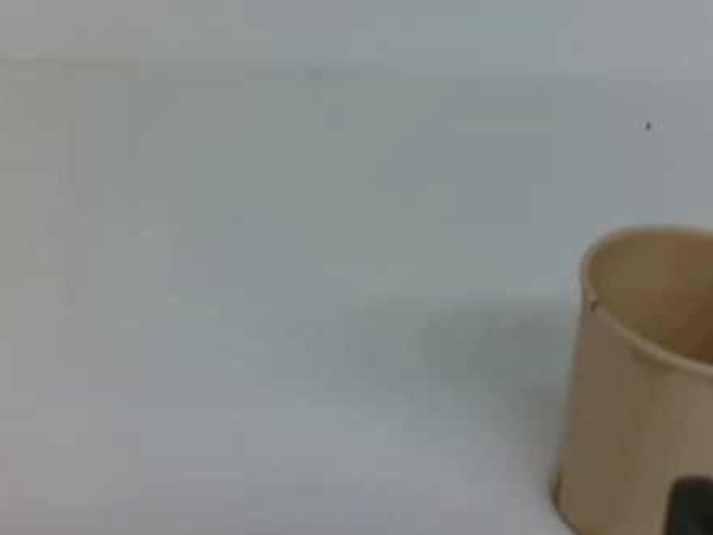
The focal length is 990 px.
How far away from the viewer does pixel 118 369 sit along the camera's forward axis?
0.37 meters

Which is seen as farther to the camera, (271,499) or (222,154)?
(222,154)

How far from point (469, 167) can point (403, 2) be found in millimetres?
118

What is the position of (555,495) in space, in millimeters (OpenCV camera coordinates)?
(67, 77, 337)

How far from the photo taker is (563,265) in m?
0.45

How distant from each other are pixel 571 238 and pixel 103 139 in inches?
9.38

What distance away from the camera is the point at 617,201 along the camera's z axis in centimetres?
50.1

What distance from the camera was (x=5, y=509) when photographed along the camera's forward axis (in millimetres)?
316

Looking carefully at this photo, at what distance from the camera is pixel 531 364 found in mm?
396

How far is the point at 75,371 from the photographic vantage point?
1.215ft

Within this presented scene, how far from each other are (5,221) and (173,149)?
97 millimetres

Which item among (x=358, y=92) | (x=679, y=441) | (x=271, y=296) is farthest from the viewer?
(x=358, y=92)

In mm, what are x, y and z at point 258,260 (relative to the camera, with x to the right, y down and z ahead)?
(-43, -3, 436)

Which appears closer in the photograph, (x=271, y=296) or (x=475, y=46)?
(x=271, y=296)

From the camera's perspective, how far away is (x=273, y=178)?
0.49 m

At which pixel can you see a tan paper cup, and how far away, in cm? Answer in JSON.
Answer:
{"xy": [684, 387], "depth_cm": 26.9}

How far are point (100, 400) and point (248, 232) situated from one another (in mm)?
122

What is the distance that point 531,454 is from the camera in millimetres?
357
